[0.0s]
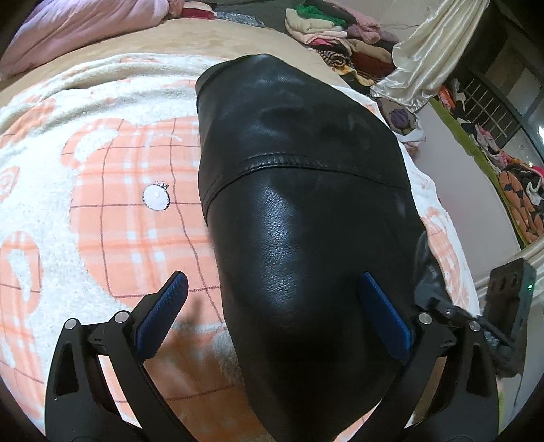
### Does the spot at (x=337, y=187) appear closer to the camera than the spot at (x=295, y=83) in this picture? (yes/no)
yes

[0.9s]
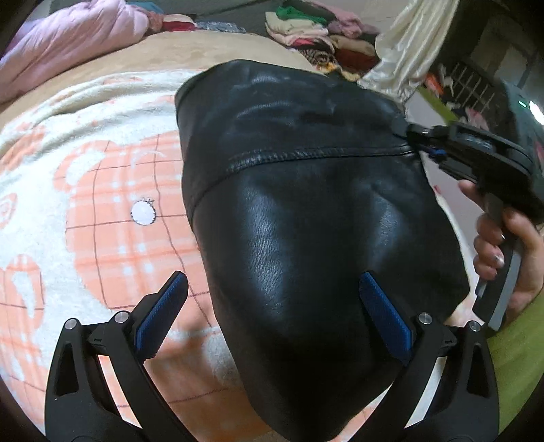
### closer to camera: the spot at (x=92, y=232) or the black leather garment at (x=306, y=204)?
black leather garment at (x=306, y=204)

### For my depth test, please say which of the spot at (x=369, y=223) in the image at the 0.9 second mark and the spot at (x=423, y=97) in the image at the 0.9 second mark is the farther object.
spot at (x=423, y=97) in the image at the 0.9 second mark

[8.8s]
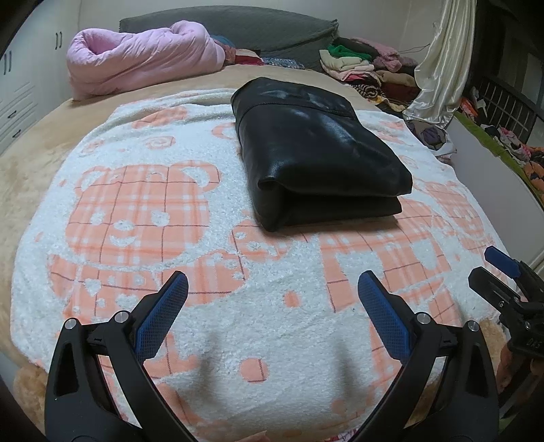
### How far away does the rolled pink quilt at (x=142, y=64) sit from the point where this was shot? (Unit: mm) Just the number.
606

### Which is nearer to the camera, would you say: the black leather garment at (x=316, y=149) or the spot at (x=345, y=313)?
spot at (x=345, y=313)

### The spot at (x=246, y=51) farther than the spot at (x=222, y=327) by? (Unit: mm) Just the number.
1246

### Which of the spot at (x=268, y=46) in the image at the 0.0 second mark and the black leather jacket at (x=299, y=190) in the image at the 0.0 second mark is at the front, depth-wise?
black leather jacket at (x=299, y=190) in the image at the 0.0 second mark

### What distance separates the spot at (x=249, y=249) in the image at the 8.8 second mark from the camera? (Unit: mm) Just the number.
204

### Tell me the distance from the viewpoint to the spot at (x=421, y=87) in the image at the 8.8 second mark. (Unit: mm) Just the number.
1281

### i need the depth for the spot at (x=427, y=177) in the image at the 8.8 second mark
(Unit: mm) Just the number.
416

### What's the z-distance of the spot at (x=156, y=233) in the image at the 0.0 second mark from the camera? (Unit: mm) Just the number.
152

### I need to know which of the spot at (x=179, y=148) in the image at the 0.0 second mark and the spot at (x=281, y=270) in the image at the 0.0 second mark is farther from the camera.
spot at (x=179, y=148) in the image at the 0.0 second mark

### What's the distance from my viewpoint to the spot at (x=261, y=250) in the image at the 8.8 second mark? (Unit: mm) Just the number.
206

